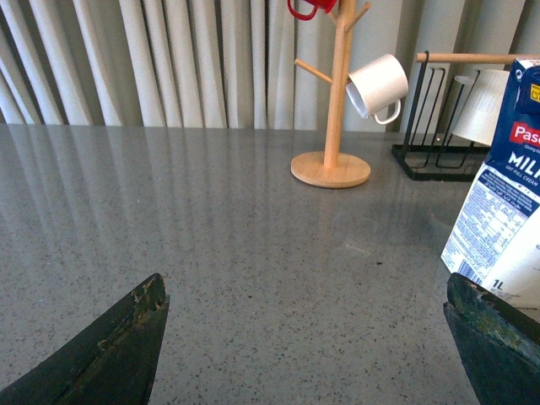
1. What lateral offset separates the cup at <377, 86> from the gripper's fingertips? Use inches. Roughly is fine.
Approximately 5 in to the right.
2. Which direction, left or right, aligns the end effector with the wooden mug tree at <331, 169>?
The wooden mug tree at <331, 169>? right.
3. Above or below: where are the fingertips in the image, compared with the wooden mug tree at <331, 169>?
The fingertips appear below the wooden mug tree at <331, 169> in the image.
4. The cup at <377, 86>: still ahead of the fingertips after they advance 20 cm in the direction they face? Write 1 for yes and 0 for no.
1
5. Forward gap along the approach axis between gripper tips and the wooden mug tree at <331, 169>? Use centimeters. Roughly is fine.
Estimated 41 cm.
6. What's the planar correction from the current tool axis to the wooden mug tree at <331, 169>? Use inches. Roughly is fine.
It's 3 in to the right and 6 in down in the gripper's frame.
